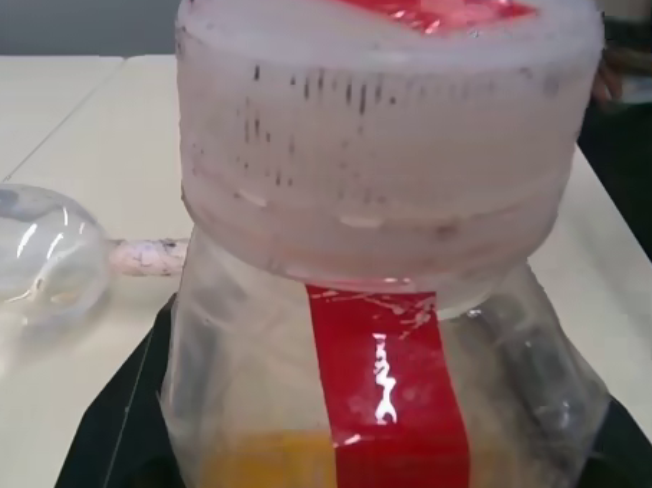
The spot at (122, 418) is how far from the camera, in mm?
From where the picture was taken, the spot at (122, 418) is about 62 millimeters away.
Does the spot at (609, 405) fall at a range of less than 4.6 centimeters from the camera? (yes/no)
No
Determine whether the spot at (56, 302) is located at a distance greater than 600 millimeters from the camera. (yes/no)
No
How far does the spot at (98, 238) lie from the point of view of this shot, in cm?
The z-distance from the camera to the spot at (98, 238) is 25.7 centimeters.
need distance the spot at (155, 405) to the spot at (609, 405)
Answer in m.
Taking depth into account, the spot at (155, 405) and the spot at (609, 405) are 0.053 meters apart.
